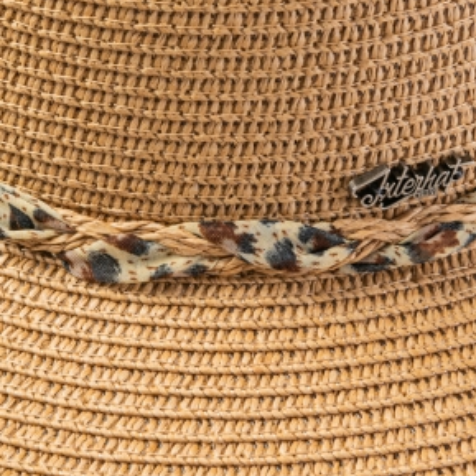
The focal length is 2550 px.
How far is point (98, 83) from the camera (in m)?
0.504
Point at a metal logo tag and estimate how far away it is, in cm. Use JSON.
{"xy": [407, 182], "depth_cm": 51.3}
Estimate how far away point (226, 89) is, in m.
0.500
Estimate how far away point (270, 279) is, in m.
0.522
